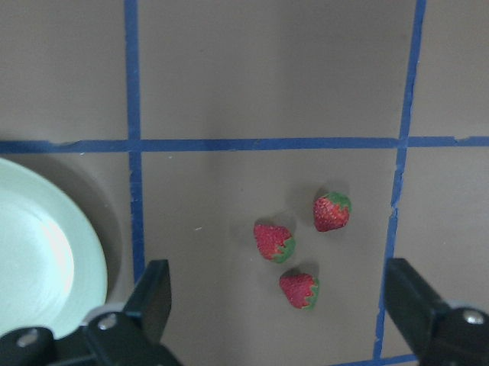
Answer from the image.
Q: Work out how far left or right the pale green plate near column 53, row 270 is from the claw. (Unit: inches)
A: 6.8 in left.
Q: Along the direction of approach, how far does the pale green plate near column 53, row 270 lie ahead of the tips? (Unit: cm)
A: 11.6 cm.
